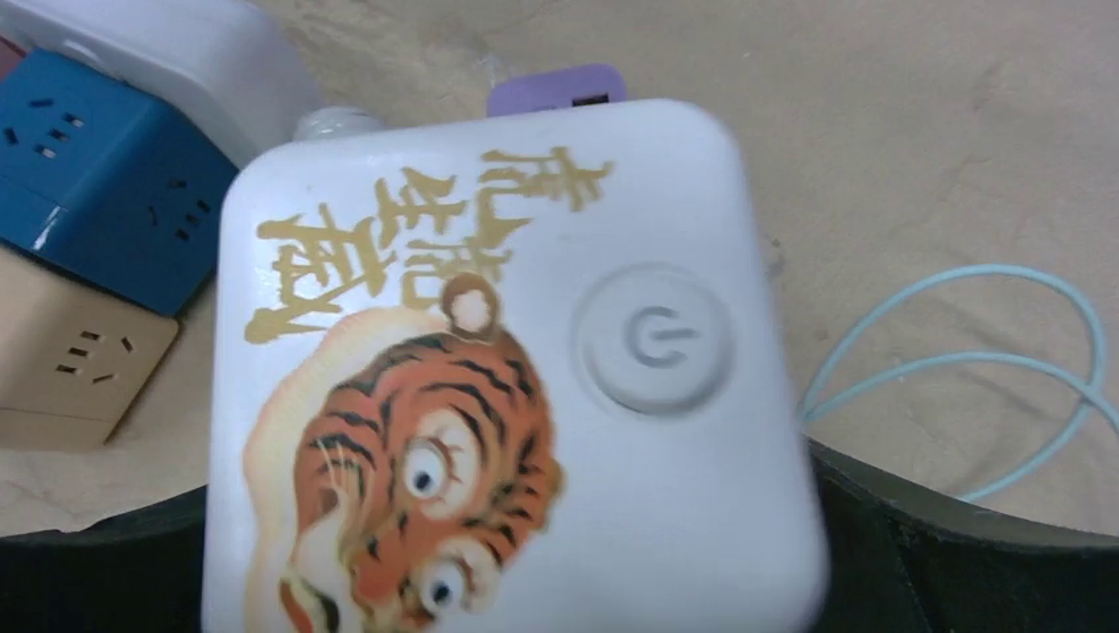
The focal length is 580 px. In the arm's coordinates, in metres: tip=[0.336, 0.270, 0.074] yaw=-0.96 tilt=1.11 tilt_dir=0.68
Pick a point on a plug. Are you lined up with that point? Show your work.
Plug: at (114, 172)
Where the gripper would land if lowered straight down: (562, 425)
Error right in the picture ≈ -0.137 m
Error up in the picture ≈ 0.078 m
Picture right, in the arm's axes = (cos(yaw), sin(yaw)) = (cos(-0.96), sin(-0.96)) = (0.574, -0.819)
Picture up, in the arm's axes = (-sin(yaw), cos(yaw)) = (0.819, 0.574)
Move = error right × picture right + error up × picture up = -0.137 × (0.574, -0.819) + 0.078 × (0.819, 0.574) = (-0.015, 0.157) m
Target = tip + move = (0.336, 0.270) + (-0.015, 0.157) = (0.321, 0.427) m
Distance to move = √((-0.015)² + 0.157²) = 0.158 m
Lined up (within 0.02 m)? 0.158 ≥ 0.02, so no
